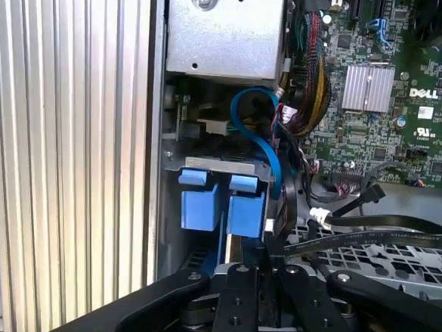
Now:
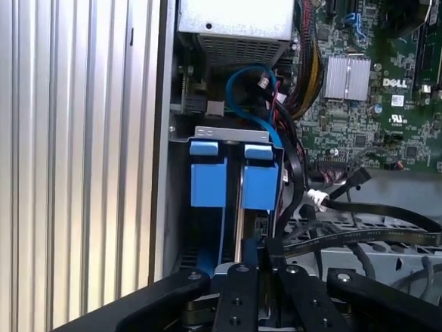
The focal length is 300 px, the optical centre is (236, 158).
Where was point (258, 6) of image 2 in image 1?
[243, 45]
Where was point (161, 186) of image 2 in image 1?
[152, 212]
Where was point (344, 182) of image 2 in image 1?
[358, 195]
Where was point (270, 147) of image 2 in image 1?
[255, 180]
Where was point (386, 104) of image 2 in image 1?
[412, 116]
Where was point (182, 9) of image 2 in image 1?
[170, 49]
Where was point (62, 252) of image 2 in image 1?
[96, 238]
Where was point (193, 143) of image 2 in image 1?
[183, 171]
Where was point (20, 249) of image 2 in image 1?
[63, 232]
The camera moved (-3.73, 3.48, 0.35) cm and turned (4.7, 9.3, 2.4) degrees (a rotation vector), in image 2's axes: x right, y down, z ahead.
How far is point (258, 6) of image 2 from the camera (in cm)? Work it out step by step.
In image 1: (243, 45)
Lens distortion: small
With the camera's turn undone = (243, 45) rotated by (-4.7, -9.3, -2.4) degrees = (190, 72)
Parallax in x = 190 - 258 = -68 px
Pixels from centre = 190 - 236 = -46 px
Depth = (focal length * move right - pixels from centre * move ahead) / parallax = (300 * (-3.73) - (-46) * 0.35) / (-68) = (-1119 - (-16.1)) / (-68) = -1102.9 / (-68) = 16.2 cm
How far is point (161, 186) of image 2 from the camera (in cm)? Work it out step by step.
In image 1: (152, 212)
Lens distortion: small
With the camera's turn undone = (152, 212) rotated by (-4.7, -9.3, -2.4) degrees = (97, 247)
Parallax in x = 97 - 161 = -64 px
Pixels from centre = 97 - 236 = -139 px
Depth = (focal length * move right - pixels from centre * move ahead) / parallax = (300 * (-3.73) - (-139) * 0.35) / (-64) = (-1119 - (-48.65)) / (-64) = -1070.35 / (-64) = 16.7 cm
